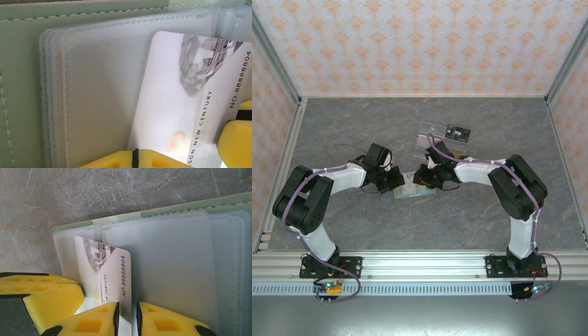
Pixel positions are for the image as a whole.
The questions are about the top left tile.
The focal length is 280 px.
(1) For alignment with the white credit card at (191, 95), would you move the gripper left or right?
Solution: right
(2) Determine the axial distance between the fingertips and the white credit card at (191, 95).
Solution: 1.6 cm
